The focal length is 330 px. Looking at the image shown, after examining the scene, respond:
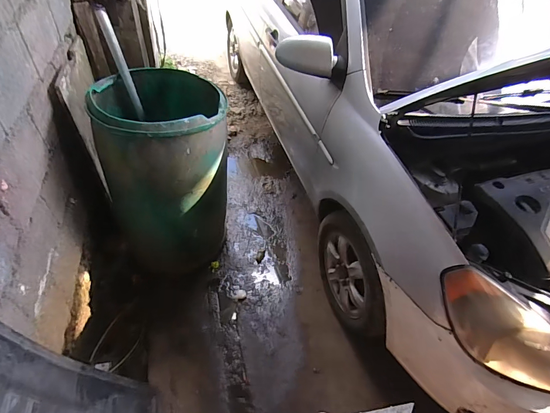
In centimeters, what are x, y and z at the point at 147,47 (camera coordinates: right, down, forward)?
(-84.0, -104.5, 216.9)

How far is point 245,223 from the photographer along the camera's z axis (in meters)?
2.10

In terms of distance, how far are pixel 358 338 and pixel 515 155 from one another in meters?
1.03

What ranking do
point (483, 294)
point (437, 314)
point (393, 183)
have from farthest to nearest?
point (393, 183) > point (437, 314) > point (483, 294)

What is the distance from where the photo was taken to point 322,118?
148.3 centimetres

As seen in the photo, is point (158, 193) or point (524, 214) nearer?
point (524, 214)

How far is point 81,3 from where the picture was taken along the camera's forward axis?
1.74m

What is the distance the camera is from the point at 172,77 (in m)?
1.61

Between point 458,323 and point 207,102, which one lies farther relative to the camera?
point 207,102

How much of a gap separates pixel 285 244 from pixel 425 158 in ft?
3.31

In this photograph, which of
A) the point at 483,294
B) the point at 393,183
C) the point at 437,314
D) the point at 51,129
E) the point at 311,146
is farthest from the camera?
the point at 311,146

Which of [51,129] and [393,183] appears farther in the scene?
[51,129]

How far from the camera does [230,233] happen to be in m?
2.03

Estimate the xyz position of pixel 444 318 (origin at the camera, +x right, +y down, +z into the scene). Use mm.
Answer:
(536, 356, 1044)

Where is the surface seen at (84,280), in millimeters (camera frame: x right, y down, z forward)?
(-880, 339, 1518)

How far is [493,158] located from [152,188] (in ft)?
4.59

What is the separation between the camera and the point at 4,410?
2.545 ft

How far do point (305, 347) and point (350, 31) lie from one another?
141.5 centimetres

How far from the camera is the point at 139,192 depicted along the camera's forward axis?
1.42 metres

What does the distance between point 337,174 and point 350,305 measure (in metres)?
0.61

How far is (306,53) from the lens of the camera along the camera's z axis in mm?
1401

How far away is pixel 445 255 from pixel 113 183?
1.34 m

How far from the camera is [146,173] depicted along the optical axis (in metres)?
1.33
